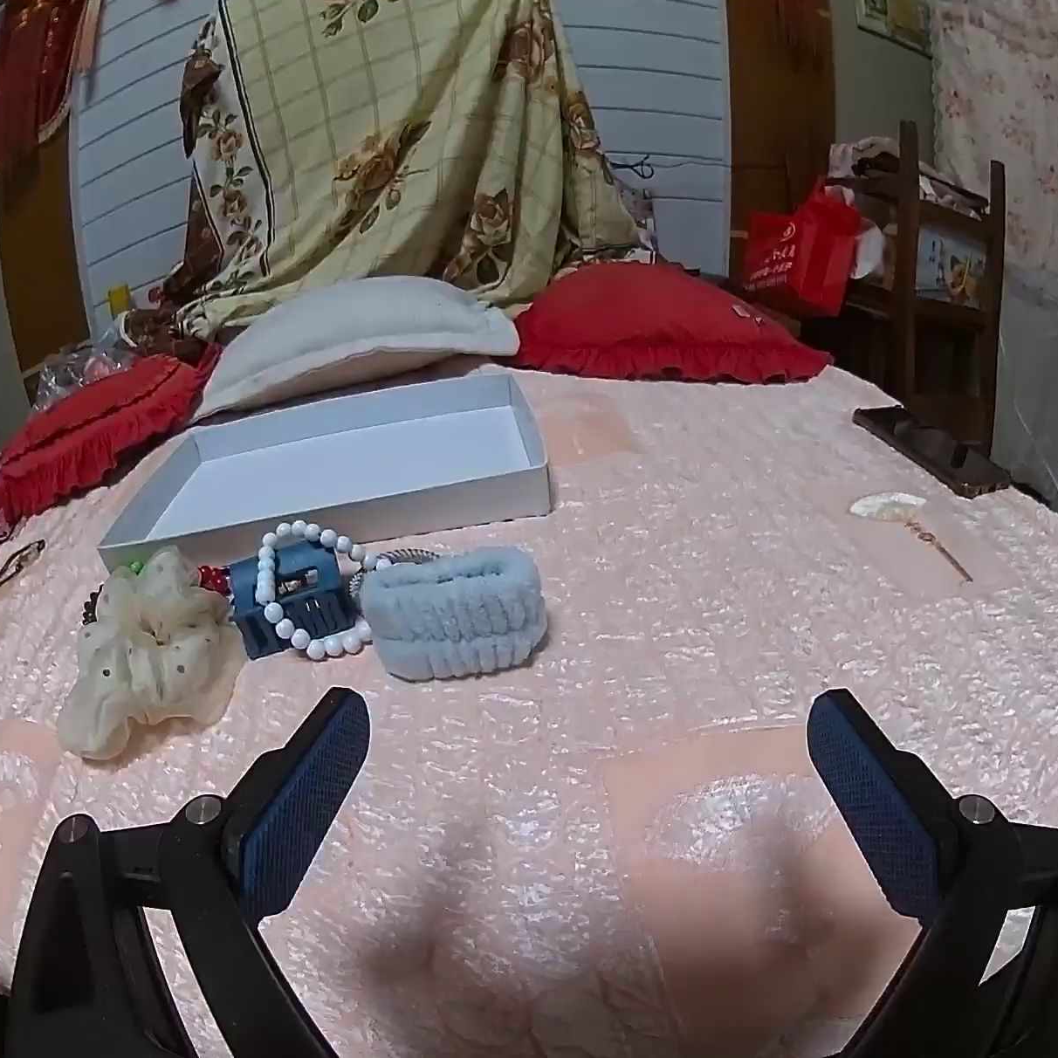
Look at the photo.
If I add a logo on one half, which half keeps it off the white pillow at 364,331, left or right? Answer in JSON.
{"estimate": "right"}
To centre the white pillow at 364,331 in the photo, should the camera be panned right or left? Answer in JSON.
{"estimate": "left"}
